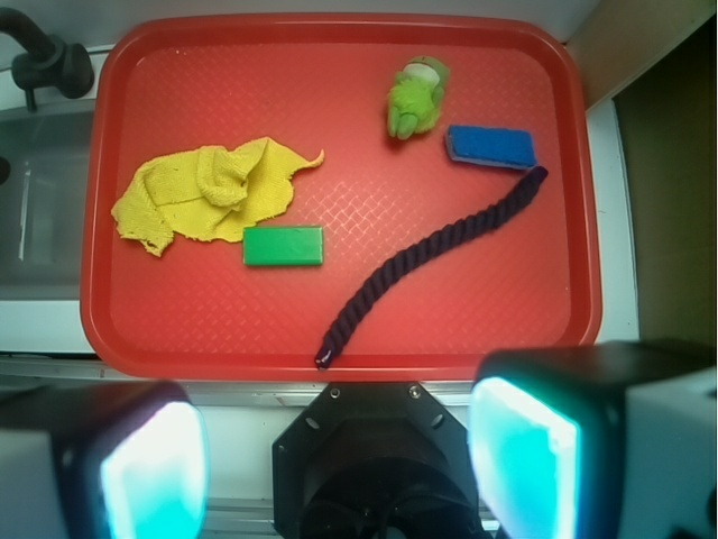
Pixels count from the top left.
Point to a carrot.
I don't see a carrot.

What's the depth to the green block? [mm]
282 millimetres or so.

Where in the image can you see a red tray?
(202, 316)

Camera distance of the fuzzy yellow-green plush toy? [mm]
Roughly 264 millimetres from the viewpoint.

